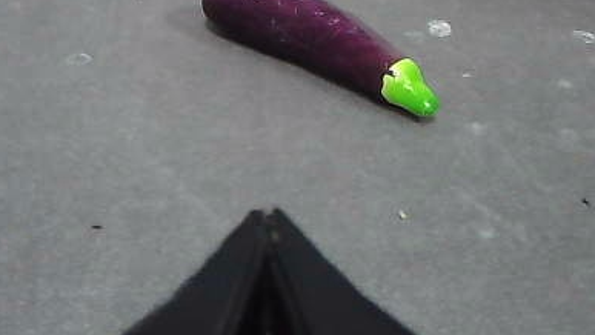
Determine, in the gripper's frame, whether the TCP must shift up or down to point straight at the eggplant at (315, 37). down
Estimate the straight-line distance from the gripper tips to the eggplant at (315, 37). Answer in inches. 11.1 inches
